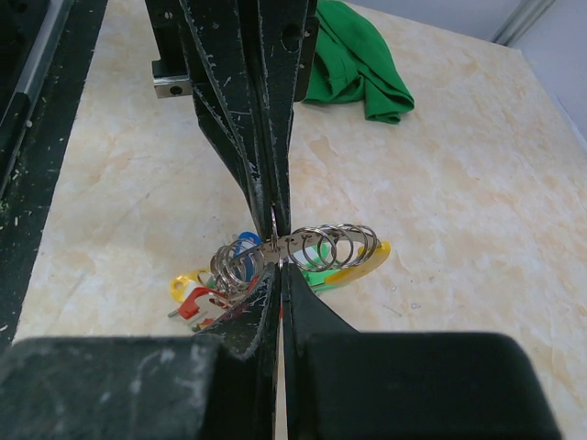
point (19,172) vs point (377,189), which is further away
Point (377,189)
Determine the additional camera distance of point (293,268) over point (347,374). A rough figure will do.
0.10 m
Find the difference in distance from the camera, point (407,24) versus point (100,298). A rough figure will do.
0.35 m
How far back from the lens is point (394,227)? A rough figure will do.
0.37 m
